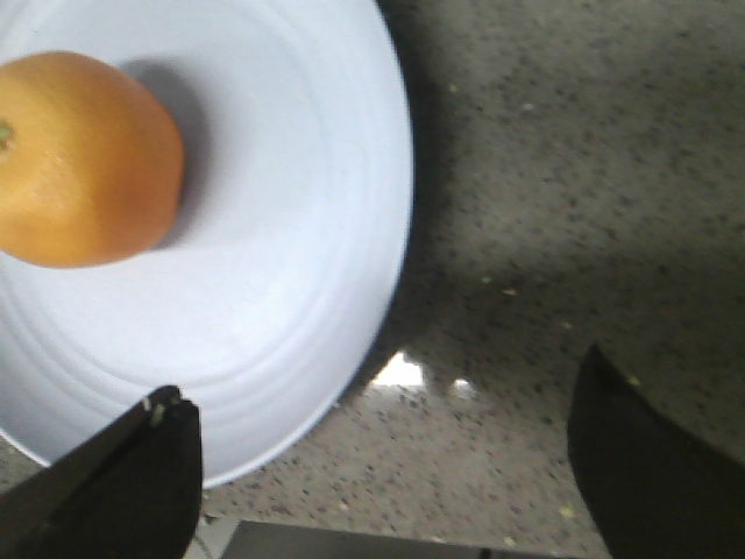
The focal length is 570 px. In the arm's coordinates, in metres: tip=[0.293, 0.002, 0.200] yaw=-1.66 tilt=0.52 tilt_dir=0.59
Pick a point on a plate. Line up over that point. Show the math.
Plate: at (281, 268)
Where the gripper would land: (468, 363)
Gap right in the picture ≈ -0.068 m
Gap up in the picture ≈ 0.036 m
Picture right, in the arm's axes = (cos(yaw), sin(yaw)) = (cos(-1.66), sin(-1.66)) = (-0.089, -0.996)
Picture up, in the arm's axes = (-sin(yaw), cos(yaw)) = (0.996, -0.089)
Move = gap right × picture right + gap up × picture up = -0.068 × (-0.089, -0.996) + 0.036 × (0.996, -0.089) = (0.042, 0.065) m
New position = tip + move = (0.293, 0.002) + (0.042, 0.065) = (0.335, 0.067) m
Length of the move = √(0.042² + 0.065²) = 0.077 m
Lined up before moving (within 0.02 m)? 0.077 ≥ 0.02, so no
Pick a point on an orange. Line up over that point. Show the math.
Orange: at (82, 163)
Where the gripper would land: (468, 363)
Gap right in the picture ≈ -0.105 m
Gap up in the picture ≈ 0.069 m
Picture right, in the arm's axes = (cos(yaw), sin(yaw)) = (cos(-1.66), sin(-1.66)) = (-0.089, -0.996)
Picture up, in the arm's axes = (-sin(yaw), cos(yaw)) = (0.996, -0.089)
Move = gap right × picture right + gap up × picture up = -0.105 × (-0.089, -0.996) + 0.069 × (0.996, -0.089) = (0.078, 0.098) m
New position = tip + move = (0.293, 0.002) + (0.078, 0.098) = (0.371, 0.100) m
Length of the move = √(0.078² + 0.098²) = 0.125 m
Lined up before moving (within 0.02 m)? 0.125 ≥ 0.02, so no
